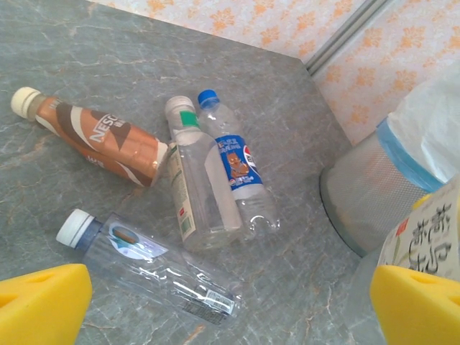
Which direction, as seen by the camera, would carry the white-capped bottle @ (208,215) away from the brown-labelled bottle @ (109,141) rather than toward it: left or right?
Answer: right
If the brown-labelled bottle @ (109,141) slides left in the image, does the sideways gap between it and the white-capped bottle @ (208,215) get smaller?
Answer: no
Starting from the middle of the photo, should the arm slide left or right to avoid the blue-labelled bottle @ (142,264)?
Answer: right
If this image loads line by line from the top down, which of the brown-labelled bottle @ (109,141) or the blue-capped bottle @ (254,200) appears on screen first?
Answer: the brown-labelled bottle
